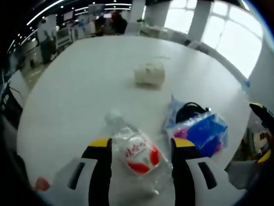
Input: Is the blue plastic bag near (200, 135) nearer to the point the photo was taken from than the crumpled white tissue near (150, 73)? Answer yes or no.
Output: Yes.
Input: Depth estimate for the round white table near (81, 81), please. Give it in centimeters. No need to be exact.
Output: 24 cm or so.
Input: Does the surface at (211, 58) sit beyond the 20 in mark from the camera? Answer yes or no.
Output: Yes.
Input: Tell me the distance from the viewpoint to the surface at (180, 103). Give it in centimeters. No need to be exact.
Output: Its depth is about 23 cm.
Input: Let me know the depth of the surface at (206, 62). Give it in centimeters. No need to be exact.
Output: It's roughly 69 cm from the lens.
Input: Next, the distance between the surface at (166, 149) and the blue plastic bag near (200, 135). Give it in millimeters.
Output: They're about 74 mm apart.
